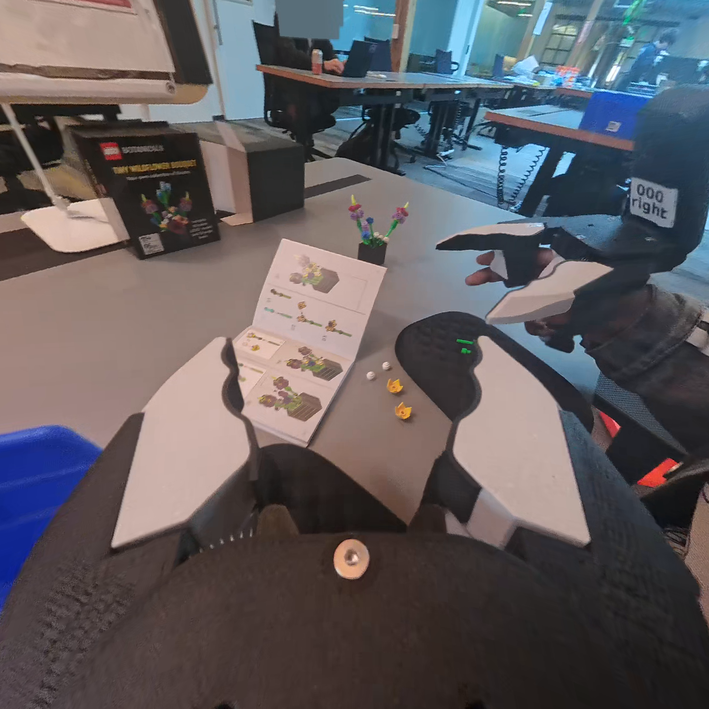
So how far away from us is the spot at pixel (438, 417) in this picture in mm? 262 millimeters
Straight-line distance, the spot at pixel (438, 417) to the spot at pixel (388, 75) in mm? 3666 millimeters
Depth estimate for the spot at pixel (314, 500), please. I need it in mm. 185 millimeters
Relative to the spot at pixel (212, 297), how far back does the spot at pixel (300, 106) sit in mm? 1947 millimeters
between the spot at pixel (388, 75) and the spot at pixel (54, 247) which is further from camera The spot at pixel (388, 75)
